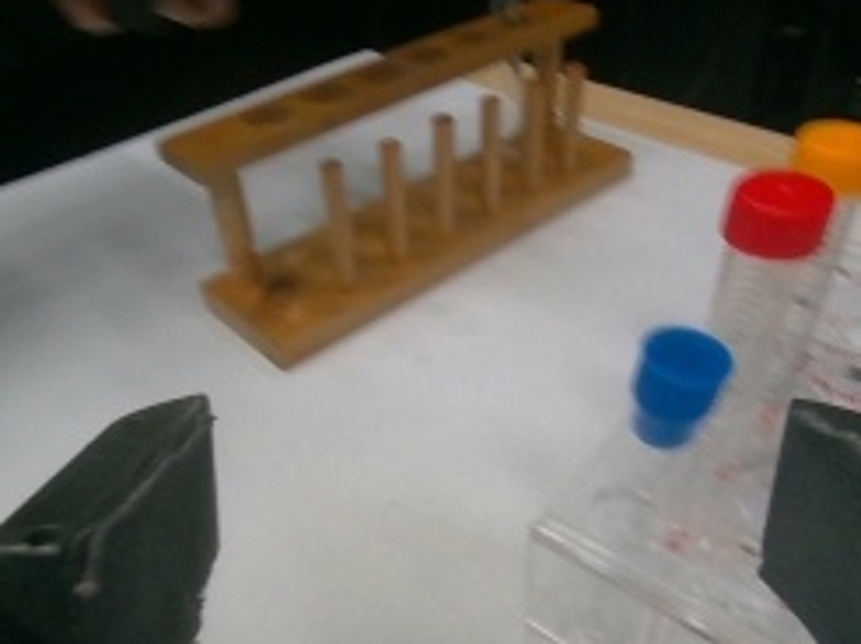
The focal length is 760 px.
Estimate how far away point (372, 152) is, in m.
0.479
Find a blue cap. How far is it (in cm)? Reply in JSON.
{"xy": [687, 358], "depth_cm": 13.6}
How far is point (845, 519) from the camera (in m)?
0.081
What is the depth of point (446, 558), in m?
0.250
